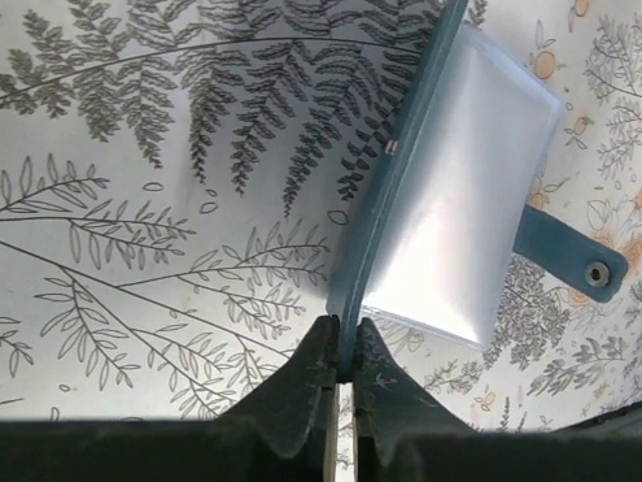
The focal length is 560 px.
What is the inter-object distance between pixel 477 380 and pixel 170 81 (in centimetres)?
20.0

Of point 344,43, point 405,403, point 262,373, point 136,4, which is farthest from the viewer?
point 262,373

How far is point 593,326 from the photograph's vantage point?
0.320m

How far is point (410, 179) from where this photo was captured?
0.175 metres

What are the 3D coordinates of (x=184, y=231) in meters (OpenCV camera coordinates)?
(-0.038, -0.002, 0.157)

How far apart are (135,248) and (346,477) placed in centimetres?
8.3

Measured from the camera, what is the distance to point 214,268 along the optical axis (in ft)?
0.545

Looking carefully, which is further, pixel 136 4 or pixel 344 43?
pixel 344 43

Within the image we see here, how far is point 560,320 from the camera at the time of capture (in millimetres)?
295

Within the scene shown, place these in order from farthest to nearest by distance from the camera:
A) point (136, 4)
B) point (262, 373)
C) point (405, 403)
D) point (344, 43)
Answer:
point (262, 373), point (344, 43), point (136, 4), point (405, 403)

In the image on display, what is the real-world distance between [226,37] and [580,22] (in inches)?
6.16

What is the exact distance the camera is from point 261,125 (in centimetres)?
16.0

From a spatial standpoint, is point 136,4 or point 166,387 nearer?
point 136,4

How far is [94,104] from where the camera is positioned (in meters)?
0.134

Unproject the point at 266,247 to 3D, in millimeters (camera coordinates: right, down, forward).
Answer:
(-17, 2, 174)

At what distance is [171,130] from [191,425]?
12.3 cm

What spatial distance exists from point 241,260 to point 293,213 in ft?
0.071

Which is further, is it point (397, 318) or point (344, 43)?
point (397, 318)

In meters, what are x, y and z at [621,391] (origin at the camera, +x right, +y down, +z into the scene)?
(0.213, 0.107, 0.379)

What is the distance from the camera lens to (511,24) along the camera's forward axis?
20.2cm

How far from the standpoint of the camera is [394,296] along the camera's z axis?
0.610 ft

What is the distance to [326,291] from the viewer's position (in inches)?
7.63

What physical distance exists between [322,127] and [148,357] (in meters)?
0.085
